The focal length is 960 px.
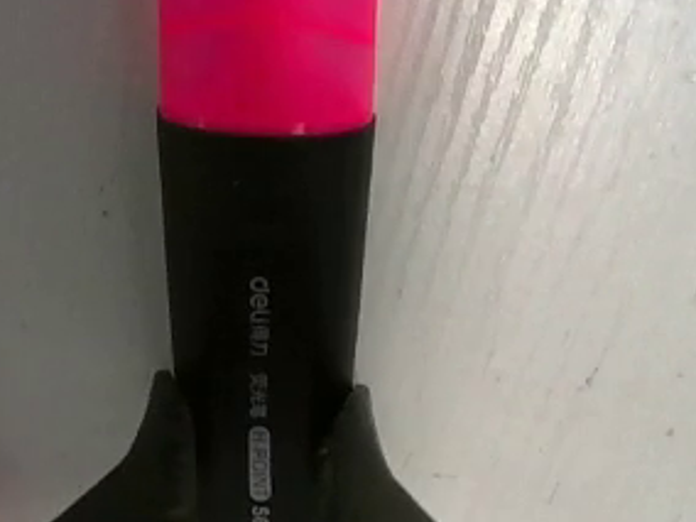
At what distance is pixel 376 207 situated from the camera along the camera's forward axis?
0.455ft

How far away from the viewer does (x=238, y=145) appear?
11.4 centimetres

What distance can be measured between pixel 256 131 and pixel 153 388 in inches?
1.77

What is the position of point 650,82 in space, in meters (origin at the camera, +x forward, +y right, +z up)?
(0.134, 0.041, 0.024)

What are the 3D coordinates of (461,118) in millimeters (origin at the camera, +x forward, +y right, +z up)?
(134, 16, 19)

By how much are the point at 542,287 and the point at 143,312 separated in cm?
6.0

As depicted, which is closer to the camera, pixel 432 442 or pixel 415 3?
pixel 415 3

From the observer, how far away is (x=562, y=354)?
0.499 ft

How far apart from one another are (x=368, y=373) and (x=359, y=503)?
0.052 meters

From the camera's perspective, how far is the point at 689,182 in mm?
141

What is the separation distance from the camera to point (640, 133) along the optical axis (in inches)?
5.40

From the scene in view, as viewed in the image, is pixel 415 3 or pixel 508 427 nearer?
pixel 415 3

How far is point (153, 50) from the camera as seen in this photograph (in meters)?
0.126

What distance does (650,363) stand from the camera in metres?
0.154

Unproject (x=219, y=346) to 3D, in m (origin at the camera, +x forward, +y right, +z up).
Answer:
(0.127, -0.017, -0.012)

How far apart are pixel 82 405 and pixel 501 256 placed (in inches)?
2.71

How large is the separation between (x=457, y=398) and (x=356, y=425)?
0.114ft

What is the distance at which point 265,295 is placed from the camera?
12.3cm

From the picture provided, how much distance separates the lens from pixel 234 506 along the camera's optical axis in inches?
5.49

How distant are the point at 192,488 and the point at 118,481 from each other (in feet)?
0.066
